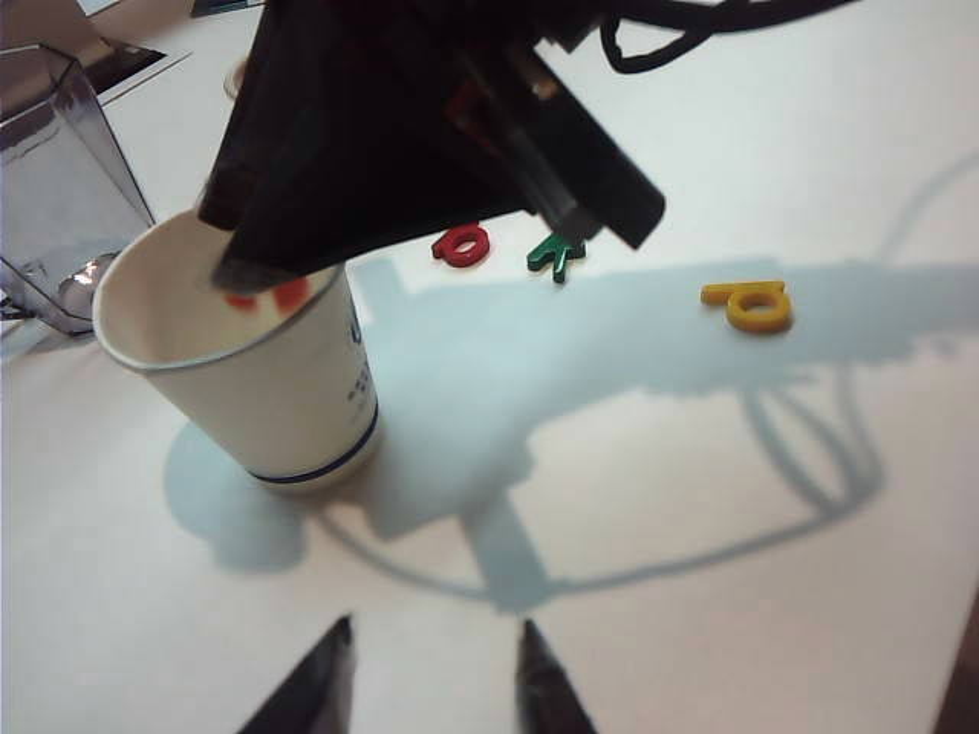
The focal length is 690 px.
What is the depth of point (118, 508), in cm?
25.7
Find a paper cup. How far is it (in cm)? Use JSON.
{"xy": [277, 383], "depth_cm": 19.7}
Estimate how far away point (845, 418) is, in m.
0.243
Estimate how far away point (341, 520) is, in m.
0.242
